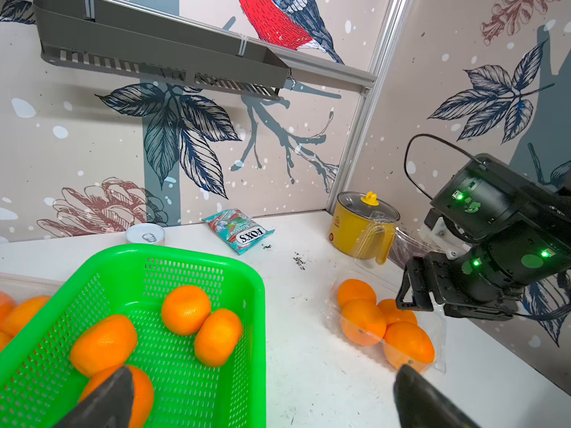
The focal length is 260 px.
Relative to the orange seen at (218, 336), does the lid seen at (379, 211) belong to the background or the foreground of the shot?
The background

Moving sideways at a steady speed, the lid would exit the picture quickest by heading which way, left or right?
Right

Suppose the lid slid a tiny bit right within the picture. Would its on-screen distance from the orange seen at (218, 336) grow?
Yes

If the picture loses rows of pixels from its bottom, does the lid outlast the orange seen at (218, 336)?
Yes

In a depth visualization where nearer surfaces are drawn brighter, which would appear brighter, the lid or the orange seen at (218, 336)?
The orange

